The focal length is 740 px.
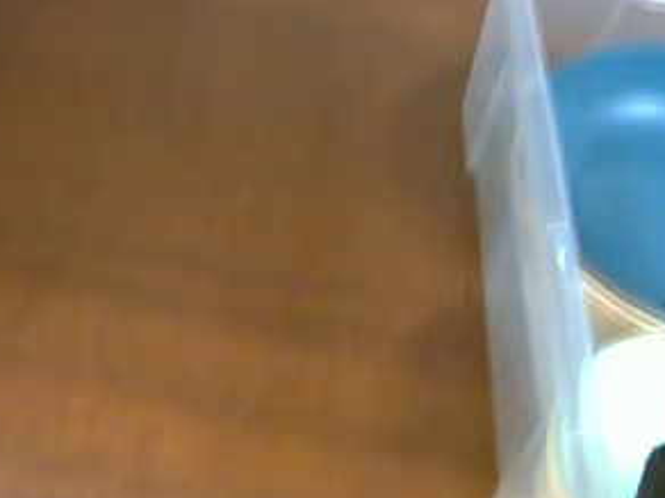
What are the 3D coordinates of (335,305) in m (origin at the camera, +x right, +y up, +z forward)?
(0.001, -0.031, 0.409)

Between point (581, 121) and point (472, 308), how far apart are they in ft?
0.451

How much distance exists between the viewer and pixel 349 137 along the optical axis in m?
0.482

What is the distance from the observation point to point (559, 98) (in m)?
0.437

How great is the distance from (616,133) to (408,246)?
0.153m

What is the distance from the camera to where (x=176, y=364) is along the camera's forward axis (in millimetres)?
375

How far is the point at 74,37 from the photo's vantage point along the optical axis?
19.70 inches

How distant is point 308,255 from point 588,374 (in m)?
0.202

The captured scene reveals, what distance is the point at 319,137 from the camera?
0.478 metres

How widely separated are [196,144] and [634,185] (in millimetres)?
270

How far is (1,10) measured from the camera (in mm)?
505

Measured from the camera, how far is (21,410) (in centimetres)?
35.1

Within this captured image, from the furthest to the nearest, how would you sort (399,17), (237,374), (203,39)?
(399,17) → (203,39) → (237,374)

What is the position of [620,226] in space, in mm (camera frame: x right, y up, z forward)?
(168, 14, 442)

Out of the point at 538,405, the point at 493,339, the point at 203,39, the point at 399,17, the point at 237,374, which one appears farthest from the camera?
the point at 399,17

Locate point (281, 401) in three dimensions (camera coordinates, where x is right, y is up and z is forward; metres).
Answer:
(-0.026, -0.076, 0.373)

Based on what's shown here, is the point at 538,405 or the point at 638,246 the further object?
the point at 638,246

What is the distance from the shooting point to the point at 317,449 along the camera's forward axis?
36.2 cm

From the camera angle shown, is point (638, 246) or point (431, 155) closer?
point (638, 246)

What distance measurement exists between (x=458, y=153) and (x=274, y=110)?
0.124 m

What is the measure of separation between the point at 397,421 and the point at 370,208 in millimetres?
135

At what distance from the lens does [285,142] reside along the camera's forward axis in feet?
1.548

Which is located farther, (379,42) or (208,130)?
(379,42)
